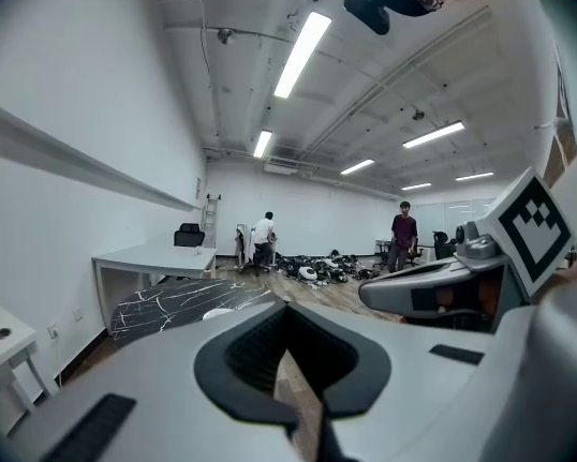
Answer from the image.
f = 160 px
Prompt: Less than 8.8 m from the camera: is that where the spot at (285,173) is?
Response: Yes.

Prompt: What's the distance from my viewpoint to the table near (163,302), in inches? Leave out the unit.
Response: 24.0

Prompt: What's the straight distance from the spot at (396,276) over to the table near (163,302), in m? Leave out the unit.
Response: 0.881

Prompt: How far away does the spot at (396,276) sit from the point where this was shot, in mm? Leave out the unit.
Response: 136

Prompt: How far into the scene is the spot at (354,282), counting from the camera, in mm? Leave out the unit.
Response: 3224

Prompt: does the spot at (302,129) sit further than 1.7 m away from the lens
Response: Yes.

